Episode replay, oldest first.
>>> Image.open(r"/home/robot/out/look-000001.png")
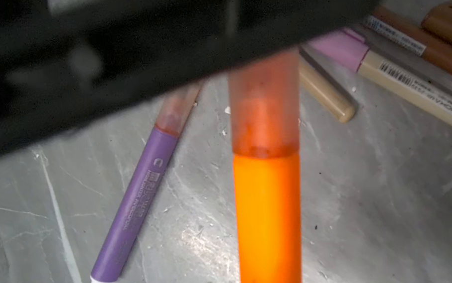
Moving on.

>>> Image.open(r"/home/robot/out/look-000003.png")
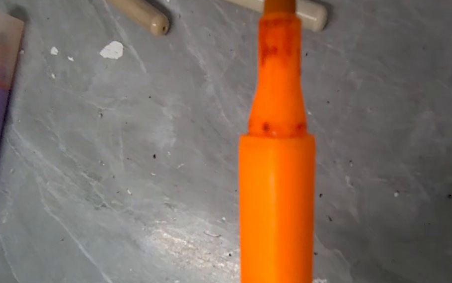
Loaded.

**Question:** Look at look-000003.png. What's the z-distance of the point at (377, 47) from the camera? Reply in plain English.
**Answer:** Its depth is about 0.140 m.

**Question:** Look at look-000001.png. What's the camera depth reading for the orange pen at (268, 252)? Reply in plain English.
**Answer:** I'd estimate 0.072 m.

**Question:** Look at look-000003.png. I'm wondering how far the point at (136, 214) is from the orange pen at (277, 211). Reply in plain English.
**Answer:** My estimate is 0.129 m.

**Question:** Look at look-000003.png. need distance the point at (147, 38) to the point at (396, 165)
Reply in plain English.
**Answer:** Just about 0.132 m.

